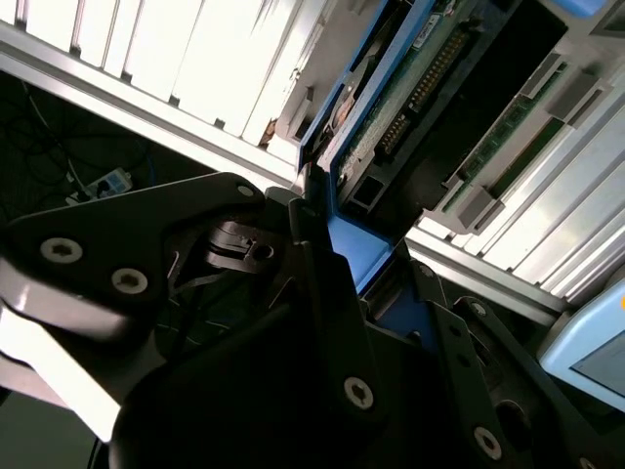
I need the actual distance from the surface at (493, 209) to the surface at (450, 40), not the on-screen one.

About 24.9 centimeters

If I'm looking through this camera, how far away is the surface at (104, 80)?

About 30.4 centimeters

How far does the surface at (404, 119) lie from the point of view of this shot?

About 12.2 centimeters

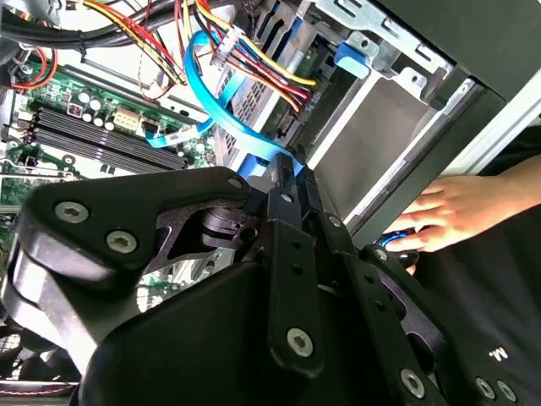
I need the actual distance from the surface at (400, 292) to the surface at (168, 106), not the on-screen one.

About 27.0 centimeters

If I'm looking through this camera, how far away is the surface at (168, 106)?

About 31.0 centimeters

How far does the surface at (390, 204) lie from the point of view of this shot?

About 20.5 centimeters

